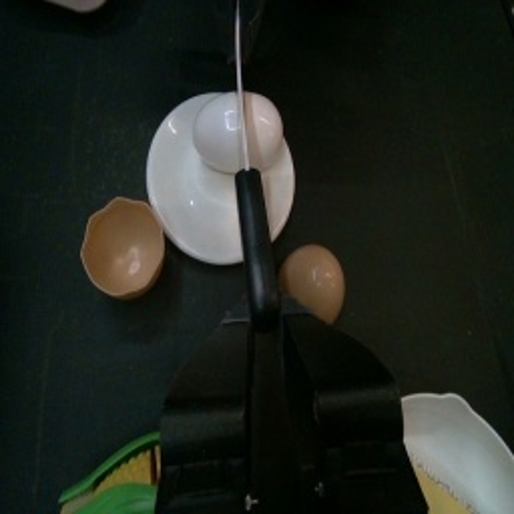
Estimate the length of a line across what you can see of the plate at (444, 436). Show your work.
Actual size ≈ 3.6 cm
Opposite edges: (435, 476), (487, 426)
Size in pixels = sqrt((487 - 435)^2 + (476 - 426)^2) = 72 px
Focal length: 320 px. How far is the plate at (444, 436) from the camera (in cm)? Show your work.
Depth = focal length * actual size / size in pixels = 320 * 3.6 / 72 = 16.0 cm
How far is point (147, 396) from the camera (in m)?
0.17
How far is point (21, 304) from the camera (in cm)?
17.6
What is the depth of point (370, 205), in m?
0.23
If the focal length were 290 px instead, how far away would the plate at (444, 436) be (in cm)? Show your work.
Depth = focal length * actual size / size in pixels = 290 * 3.6 / 72 = 14.5 cm
